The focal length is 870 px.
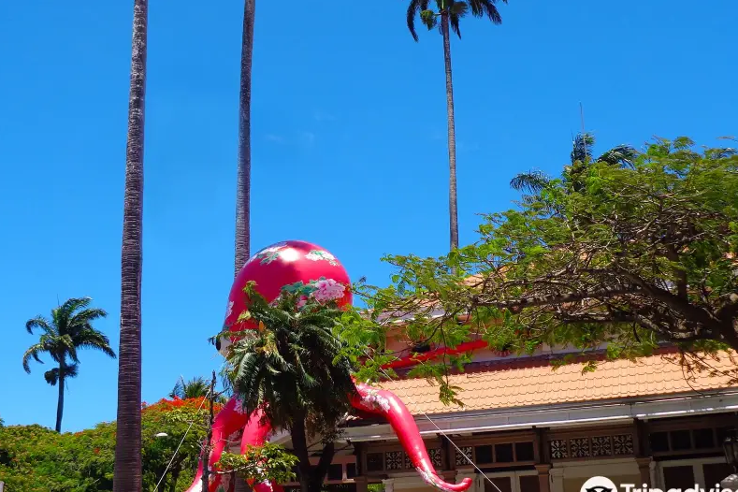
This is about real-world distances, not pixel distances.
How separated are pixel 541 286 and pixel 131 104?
37.4ft

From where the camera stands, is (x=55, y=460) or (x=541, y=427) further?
(x=55, y=460)

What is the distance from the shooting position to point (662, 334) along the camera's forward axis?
11.7 metres

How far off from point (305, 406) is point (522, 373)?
4652 mm

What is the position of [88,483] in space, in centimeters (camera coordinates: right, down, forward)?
(-905, 765, 2803)

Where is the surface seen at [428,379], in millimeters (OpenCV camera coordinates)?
(908, 2024, 13203)

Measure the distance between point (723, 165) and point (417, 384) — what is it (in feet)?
31.5

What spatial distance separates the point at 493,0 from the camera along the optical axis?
36.2 meters

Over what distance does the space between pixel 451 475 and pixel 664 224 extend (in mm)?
7535

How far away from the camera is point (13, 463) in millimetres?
29795

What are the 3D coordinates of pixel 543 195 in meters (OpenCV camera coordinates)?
(2.39, -0.68, 11.91)

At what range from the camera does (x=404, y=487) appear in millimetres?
19343

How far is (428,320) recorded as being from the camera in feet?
42.9

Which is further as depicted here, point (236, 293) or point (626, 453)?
point (236, 293)

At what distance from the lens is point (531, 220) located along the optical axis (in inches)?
455

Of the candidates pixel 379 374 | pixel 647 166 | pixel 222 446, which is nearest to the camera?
pixel 647 166

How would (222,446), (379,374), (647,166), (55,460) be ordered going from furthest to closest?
(55,460)
(222,446)
(379,374)
(647,166)

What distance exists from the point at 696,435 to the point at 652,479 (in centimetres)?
122

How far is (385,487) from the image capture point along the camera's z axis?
19.0m

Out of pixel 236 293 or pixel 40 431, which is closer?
pixel 236 293

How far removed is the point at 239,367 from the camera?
15.1m

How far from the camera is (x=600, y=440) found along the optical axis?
1543 centimetres

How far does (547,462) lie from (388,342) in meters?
5.87
